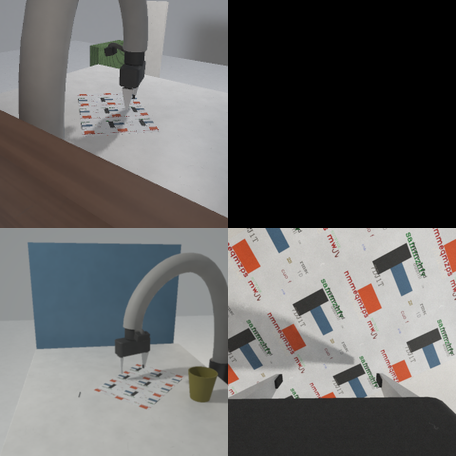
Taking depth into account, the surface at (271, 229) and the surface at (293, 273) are 4.3 cm apart.
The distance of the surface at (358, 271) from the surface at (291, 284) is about 6.8 cm.
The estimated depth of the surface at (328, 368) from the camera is 18.0 cm.
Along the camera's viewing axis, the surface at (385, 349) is 17.4 cm out.
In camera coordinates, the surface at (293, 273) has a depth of 15.6 cm.
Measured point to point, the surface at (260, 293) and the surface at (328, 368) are 10.6 cm apart.
